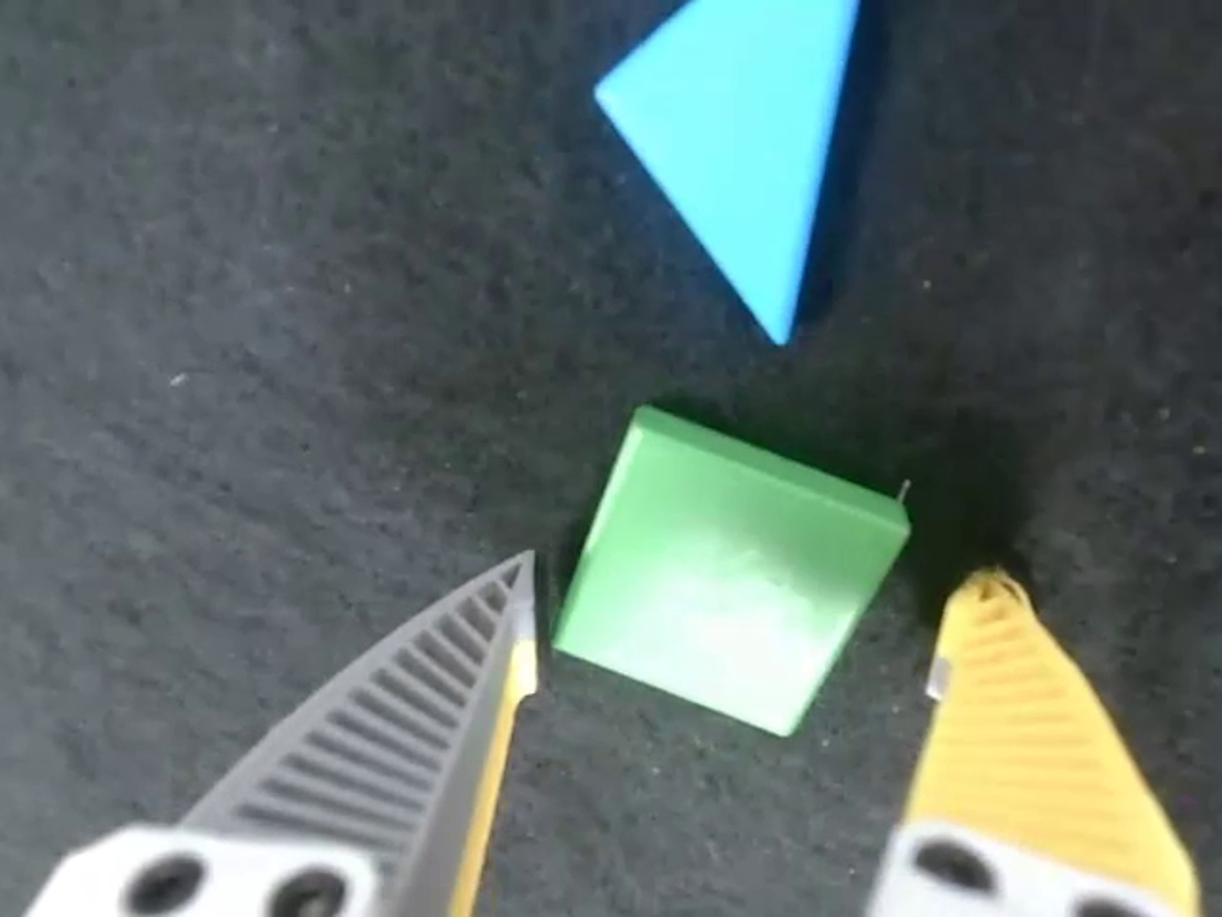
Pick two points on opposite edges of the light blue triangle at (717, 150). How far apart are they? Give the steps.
Real size ≈ 2.3 cm
Opposite edges: (621, 131), (821, 172)
Size in pixels = √((821 − 621)² + (172 − 131)²) = 204 px
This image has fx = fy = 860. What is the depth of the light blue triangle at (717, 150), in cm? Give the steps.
Distance from the camera = focal length × real size ÷ size in pixels = 860 × 2.3 ÷ 204 = 9.7 cm
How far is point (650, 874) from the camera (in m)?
0.15
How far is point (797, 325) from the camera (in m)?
0.11
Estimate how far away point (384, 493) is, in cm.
13.1
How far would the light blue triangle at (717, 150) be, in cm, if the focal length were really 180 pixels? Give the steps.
Distance from the camera = focal length × real size ÷ size in pixels = 180 × 2.3 ÷ 204 = 2.0 cm
